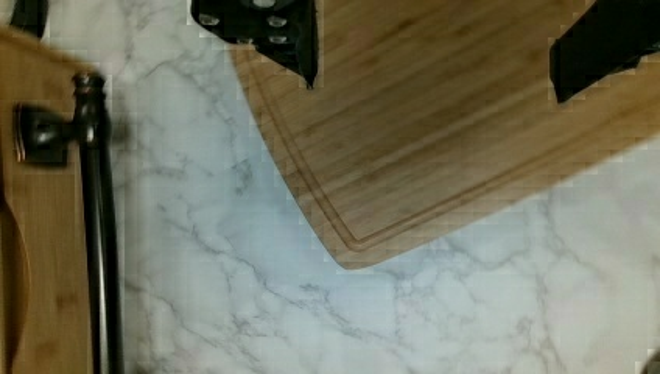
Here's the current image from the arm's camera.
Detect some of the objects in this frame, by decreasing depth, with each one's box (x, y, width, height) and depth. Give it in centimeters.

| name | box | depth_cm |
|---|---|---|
| wooden cutting board | [233, 0, 427, 268] | 39.4 |
| wooden cutting board | [0, 28, 92, 346] | 36.6 |

